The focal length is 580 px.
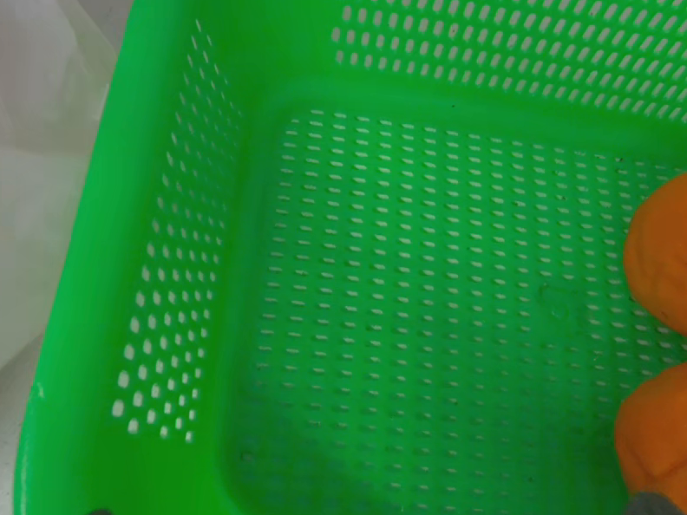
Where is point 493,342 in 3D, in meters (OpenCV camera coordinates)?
(0.068, 0.035, 0.270)

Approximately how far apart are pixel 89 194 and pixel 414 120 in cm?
17.9

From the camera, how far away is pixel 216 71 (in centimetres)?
22.5

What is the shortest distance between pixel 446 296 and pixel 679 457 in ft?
0.34

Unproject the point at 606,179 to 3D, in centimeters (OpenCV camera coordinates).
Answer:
(13.9, -4.0, 30.7)

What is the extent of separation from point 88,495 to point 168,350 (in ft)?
0.17

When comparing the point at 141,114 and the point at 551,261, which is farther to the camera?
the point at 551,261

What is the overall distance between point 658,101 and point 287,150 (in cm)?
18.2

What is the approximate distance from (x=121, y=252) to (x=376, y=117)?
167 millimetres

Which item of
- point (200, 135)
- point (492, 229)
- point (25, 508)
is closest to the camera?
point (25, 508)

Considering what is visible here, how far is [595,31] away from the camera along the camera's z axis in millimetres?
252

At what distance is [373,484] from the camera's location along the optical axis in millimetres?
241

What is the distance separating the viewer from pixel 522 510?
0.817 ft

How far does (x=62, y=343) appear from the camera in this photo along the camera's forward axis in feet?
0.50

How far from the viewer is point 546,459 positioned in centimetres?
25.8

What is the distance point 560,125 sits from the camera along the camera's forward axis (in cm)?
29.7

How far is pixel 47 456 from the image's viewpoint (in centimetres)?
14.7

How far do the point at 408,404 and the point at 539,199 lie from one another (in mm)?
119

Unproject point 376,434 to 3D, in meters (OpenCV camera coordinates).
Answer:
(0.014, 0.067, 0.248)

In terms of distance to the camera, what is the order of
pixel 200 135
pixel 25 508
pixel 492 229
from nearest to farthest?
pixel 25 508
pixel 200 135
pixel 492 229

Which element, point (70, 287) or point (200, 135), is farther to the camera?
point (200, 135)

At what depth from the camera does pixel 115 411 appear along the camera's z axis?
0.540 feet
